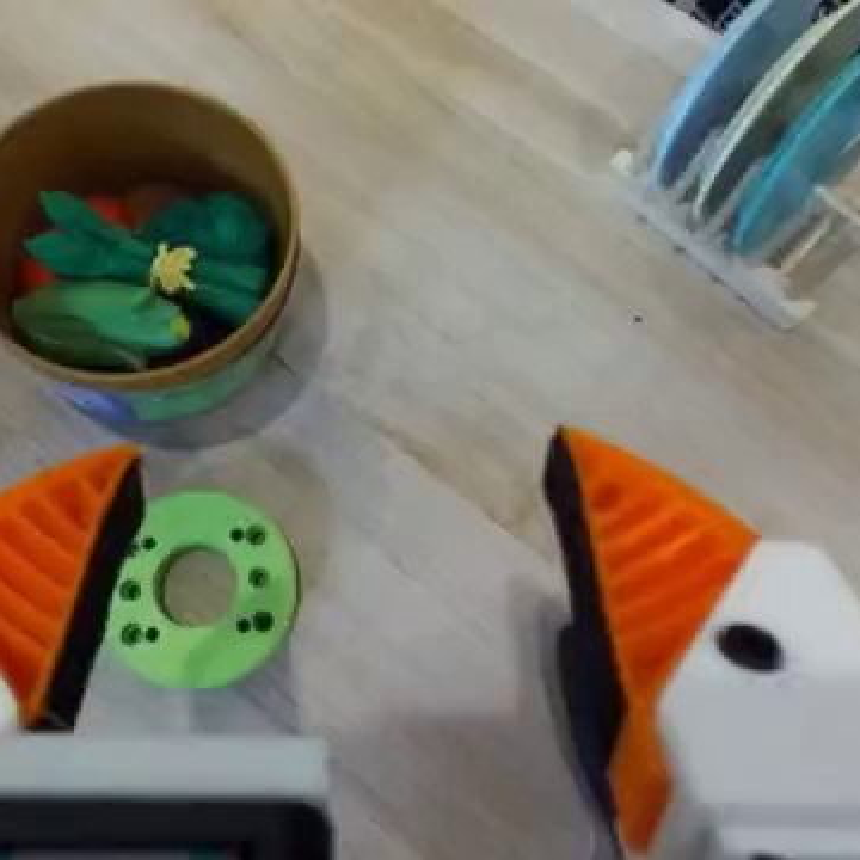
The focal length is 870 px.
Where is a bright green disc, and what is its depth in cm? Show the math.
Location: (189, 658)
Edge pixels: (176, 687), (238, 499)
Size in the image = √((238 − 176)² + (687 − 499)²) = 198 px
True size ≈ 8.6 cm
Distance from the camera = focal length × true size ÷ size in the image = 870 × 8.6 ÷ 198 = 37.8 cm
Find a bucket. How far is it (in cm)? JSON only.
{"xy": [108, 139], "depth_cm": 39.9}
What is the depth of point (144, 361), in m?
0.350
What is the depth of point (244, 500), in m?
0.420
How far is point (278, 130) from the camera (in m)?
0.485
